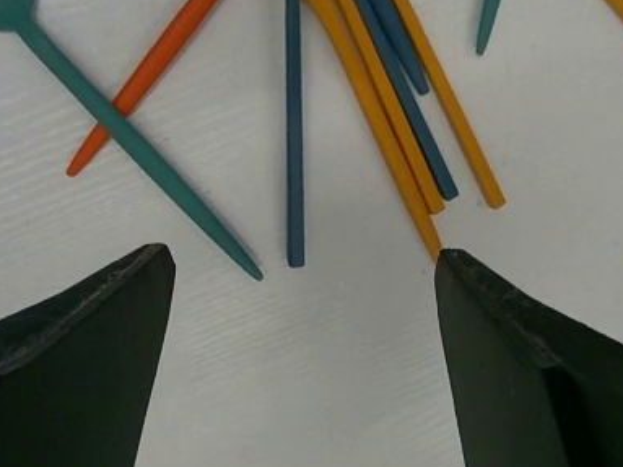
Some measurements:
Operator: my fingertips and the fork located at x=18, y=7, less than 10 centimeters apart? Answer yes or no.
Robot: No
